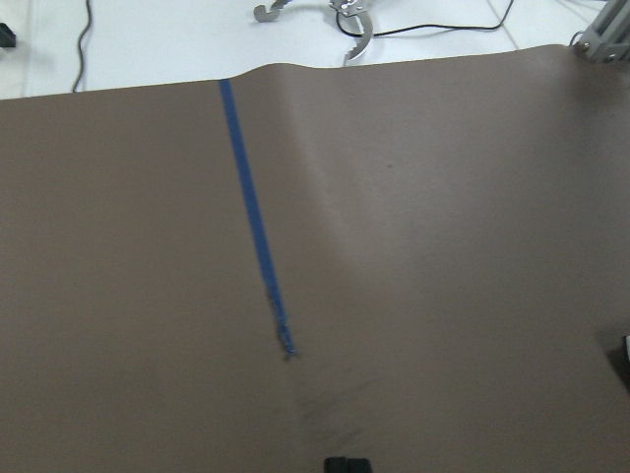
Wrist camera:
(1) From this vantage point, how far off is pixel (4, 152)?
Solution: ~0.357 meters
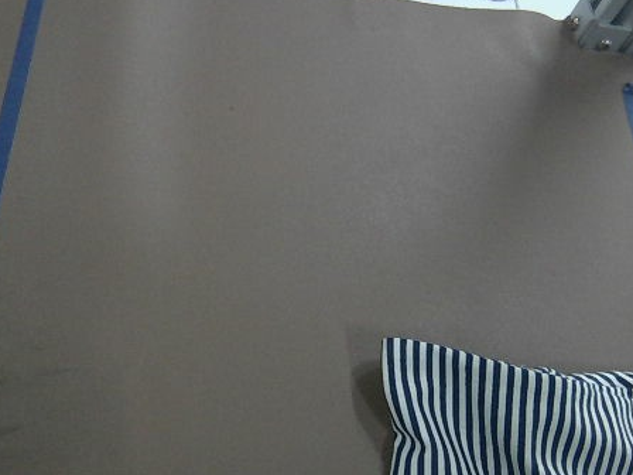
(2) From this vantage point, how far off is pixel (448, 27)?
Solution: ~0.473 meters
